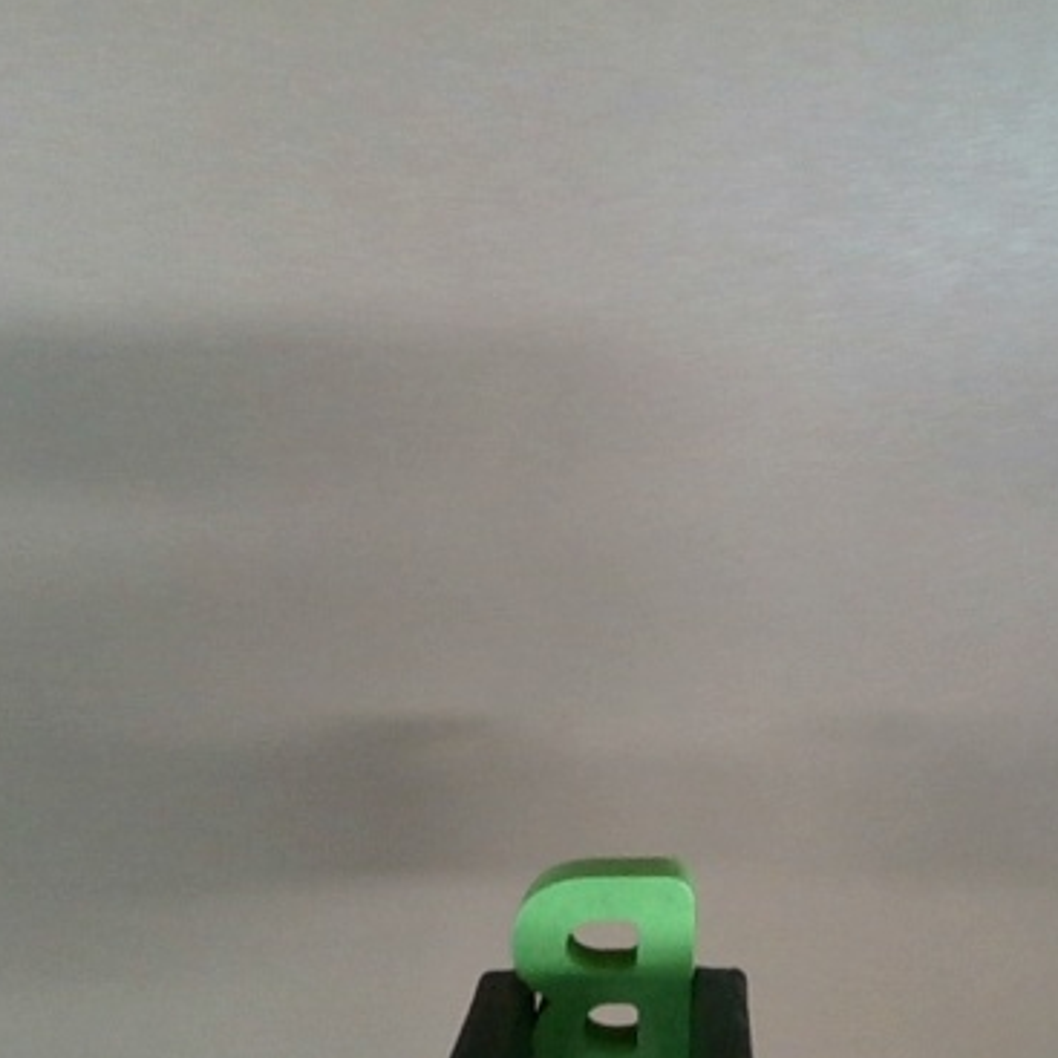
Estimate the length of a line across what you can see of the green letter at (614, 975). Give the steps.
True size ≈ 2.3 cm
Edge pixels: (520, 975), (690, 975)
Size in the image = 690 − 520 = 170 px
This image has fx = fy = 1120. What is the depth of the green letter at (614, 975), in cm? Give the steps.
Distance = focal length × true size / size in the image = 1120 × 2.3 / 170 = 15.2 cm
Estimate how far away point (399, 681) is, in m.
0.241
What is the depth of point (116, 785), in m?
0.242
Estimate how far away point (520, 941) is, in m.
0.149
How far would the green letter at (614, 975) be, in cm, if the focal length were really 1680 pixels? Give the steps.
Distance = focal length × true size / size in the image = 1680 × 2.3 / 170 = 22.7 cm
